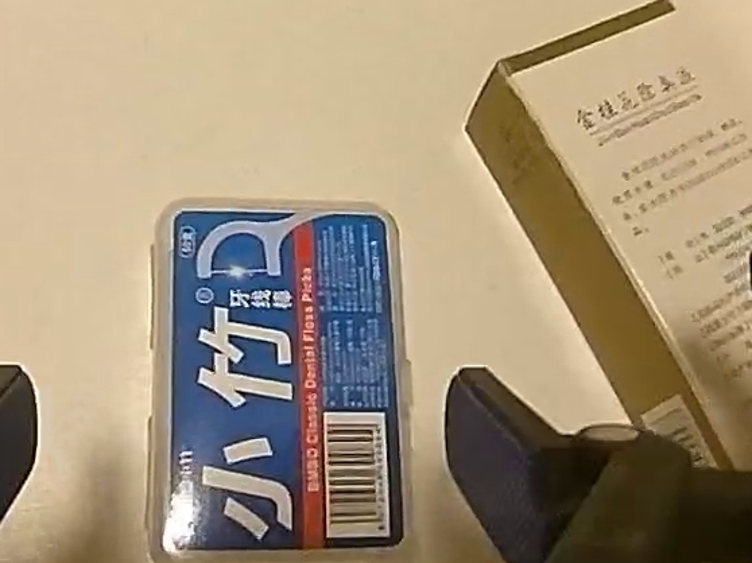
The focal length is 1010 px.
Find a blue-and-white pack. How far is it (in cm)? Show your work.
Position in the image: (279, 306)
Opposite edges: (158, 393), (406, 393)
Span in the image = 406 - 158 = 248 px
Physical span ~ 5.2 cm
Distance = focal length * physical span / span in the image = 1010 * 5.2 / 248 = 21.2 cm
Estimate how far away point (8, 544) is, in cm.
21.4
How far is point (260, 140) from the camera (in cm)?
26.8
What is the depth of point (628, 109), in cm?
23.8
